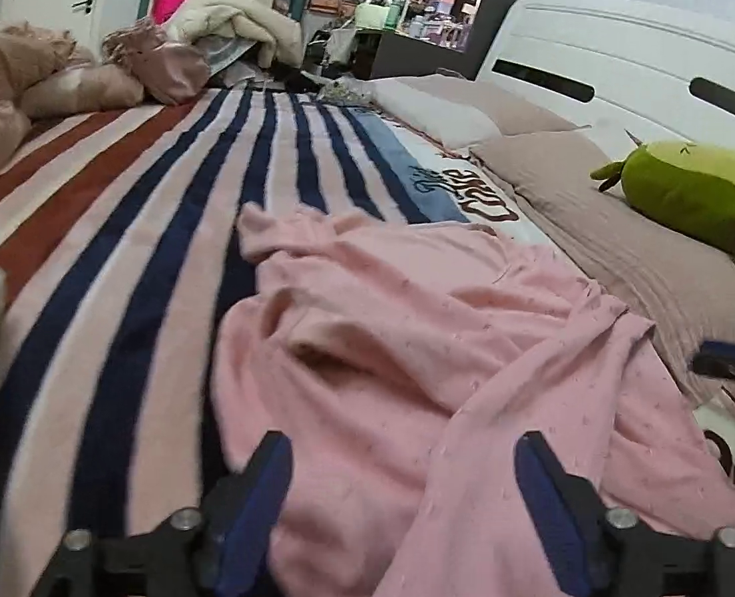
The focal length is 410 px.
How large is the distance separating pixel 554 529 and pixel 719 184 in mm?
596

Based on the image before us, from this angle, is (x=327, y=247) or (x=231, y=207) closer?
(x=327, y=247)

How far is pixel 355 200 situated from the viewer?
0.526 m

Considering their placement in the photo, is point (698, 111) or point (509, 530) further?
point (698, 111)

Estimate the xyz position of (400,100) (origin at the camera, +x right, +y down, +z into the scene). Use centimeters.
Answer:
(8.4, -57.3, 108.1)

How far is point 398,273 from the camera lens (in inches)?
11.45

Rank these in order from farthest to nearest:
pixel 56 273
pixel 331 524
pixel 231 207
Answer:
1. pixel 231 207
2. pixel 56 273
3. pixel 331 524

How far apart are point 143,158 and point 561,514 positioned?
64.6 cm

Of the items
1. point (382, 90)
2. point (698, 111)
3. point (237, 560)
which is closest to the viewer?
point (237, 560)

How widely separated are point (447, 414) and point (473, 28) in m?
1.622

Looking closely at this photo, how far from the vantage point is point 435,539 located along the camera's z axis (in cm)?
14.3

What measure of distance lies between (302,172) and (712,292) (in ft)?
1.860

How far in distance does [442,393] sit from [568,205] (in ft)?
1.479

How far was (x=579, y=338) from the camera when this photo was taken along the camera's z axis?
27.5 cm

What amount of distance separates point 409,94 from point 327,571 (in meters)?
1.204

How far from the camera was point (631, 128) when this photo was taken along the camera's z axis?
31.55 inches

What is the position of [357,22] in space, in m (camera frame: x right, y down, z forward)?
(-0.080, -1.390, 1.713)

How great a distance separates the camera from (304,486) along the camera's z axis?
15.1 cm

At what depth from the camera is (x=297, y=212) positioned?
1.423 ft

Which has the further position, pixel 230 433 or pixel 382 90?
pixel 382 90

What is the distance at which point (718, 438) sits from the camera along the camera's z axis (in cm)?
25.5

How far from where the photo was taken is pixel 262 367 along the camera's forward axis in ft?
0.682

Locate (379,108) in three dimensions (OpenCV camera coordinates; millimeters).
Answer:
(26, -578, 1144)
